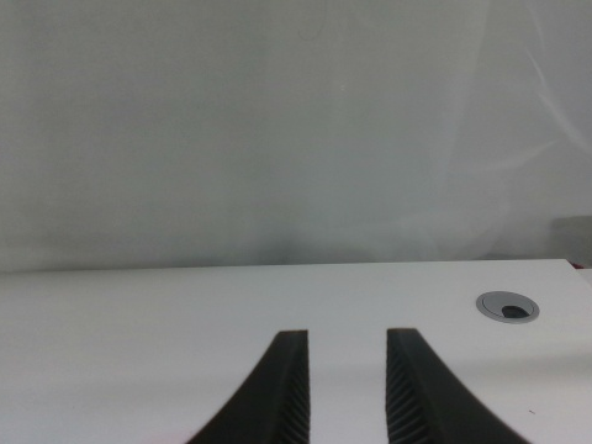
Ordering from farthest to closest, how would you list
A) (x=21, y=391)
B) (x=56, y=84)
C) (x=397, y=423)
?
(x=56, y=84), (x=21, y=391), (x=397, y=423)

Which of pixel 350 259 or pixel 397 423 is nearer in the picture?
pixel 397 423

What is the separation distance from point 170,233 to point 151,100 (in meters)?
0.144

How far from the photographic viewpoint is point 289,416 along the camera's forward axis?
0.296ft

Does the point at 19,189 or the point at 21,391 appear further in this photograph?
the point at 19,189

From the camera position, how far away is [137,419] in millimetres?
402

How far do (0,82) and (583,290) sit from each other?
0.603m

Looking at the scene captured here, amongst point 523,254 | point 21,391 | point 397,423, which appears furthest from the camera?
point 523,254

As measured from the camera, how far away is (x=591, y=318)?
504mm

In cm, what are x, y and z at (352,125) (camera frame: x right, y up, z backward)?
(6.0, 10.3, -58.9)

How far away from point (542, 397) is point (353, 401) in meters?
0.139

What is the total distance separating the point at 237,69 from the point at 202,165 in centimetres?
10.6

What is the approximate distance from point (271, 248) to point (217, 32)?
0.777 feet

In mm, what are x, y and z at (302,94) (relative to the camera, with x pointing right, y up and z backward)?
(7, 131, -572)

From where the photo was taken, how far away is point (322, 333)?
0.492 meters

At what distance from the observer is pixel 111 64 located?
54.4 cm

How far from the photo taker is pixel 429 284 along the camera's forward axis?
0.570 metres

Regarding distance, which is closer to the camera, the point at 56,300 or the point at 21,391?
the point at 21,391

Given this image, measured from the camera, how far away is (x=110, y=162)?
58.0cm

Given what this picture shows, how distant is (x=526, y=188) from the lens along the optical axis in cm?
64.3

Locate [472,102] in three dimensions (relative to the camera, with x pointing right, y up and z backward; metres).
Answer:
(0.192, 0.129, -0.595)

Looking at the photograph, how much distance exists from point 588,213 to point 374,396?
16.42 inches

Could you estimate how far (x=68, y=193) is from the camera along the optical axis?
58.9cm
